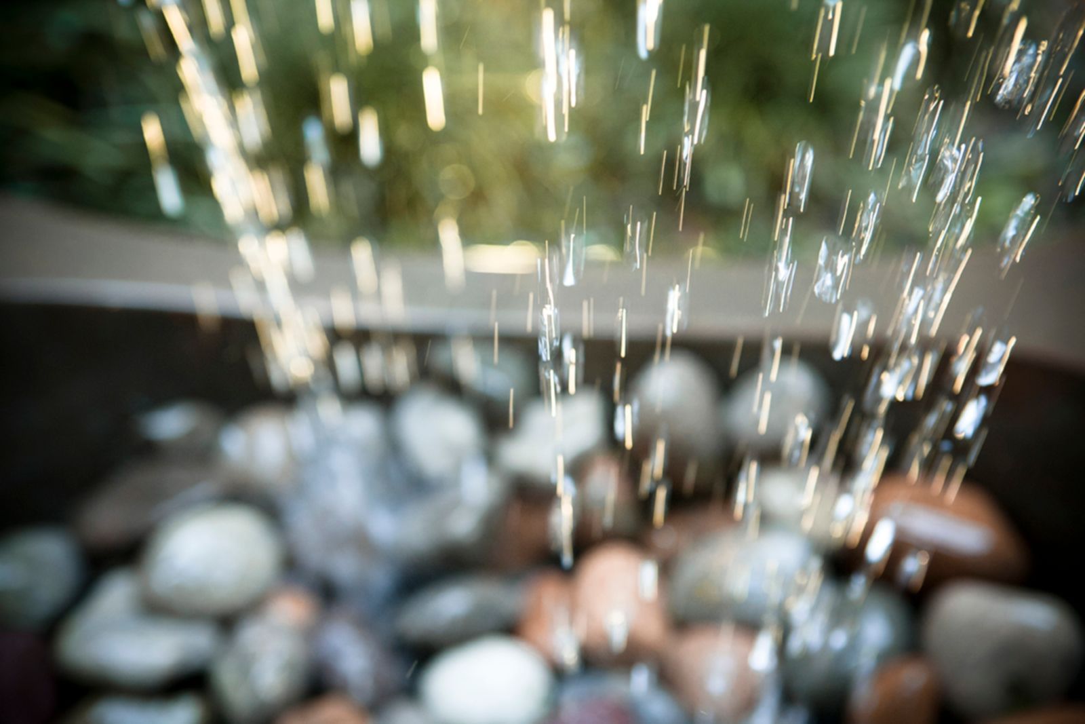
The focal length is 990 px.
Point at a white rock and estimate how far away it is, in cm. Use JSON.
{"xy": [211, 560], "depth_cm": 42.2}
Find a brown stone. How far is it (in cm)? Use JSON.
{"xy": [949, 532], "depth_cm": 37.4}
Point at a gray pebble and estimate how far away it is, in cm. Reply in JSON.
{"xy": [130, 638], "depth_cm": 39.9}
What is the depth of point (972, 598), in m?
0.360
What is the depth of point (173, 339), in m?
0.489
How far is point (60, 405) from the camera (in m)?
0.484
